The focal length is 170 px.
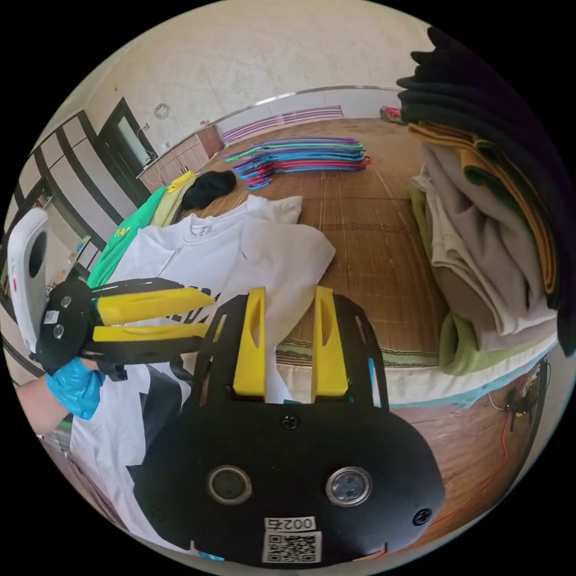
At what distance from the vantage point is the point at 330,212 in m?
0.394

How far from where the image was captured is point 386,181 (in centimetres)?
43.0

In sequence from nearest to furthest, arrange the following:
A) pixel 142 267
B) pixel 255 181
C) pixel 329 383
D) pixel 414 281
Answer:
pixel 329 383
pixel 414 281
pixel 142 267
pixel 255 181

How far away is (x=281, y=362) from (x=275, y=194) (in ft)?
1.701

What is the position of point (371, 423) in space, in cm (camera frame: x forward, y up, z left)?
(4.2, -4.4, -2.8)

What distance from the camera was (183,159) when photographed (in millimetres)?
1744

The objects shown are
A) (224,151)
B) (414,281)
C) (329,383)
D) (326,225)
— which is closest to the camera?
(329,383)

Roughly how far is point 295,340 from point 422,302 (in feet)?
0.723

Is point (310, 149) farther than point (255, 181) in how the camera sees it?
No

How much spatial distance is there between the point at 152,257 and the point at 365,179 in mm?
779

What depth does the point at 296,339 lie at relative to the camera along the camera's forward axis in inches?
9.48

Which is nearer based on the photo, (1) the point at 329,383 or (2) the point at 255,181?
(1) the point at 329,383

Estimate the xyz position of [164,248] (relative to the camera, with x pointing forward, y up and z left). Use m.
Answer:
(0.479, 0.151, 0.436)

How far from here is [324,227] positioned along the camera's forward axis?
0.369m

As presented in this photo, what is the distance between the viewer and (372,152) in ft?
1.964

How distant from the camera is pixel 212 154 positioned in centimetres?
181.8

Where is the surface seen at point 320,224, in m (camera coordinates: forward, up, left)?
(0.376, 0.158, -0.074)

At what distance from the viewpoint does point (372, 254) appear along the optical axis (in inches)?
11.87

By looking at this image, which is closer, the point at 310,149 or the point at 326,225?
the point at 326,225

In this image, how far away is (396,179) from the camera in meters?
0.427

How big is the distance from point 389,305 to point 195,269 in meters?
0.431

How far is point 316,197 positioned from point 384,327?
405 mm

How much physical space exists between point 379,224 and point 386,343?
26.8cm
